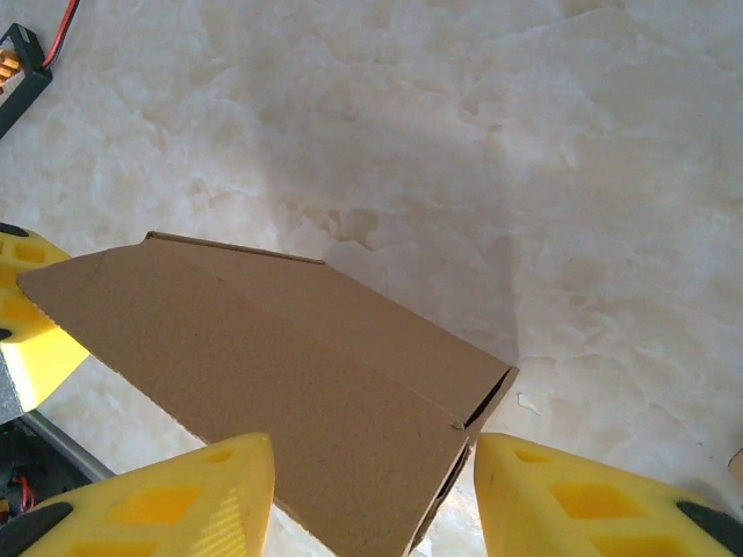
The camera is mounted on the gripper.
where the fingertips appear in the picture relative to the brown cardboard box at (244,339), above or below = Below.
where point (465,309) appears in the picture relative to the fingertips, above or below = Above.
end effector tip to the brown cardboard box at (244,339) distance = 77 millimetres.
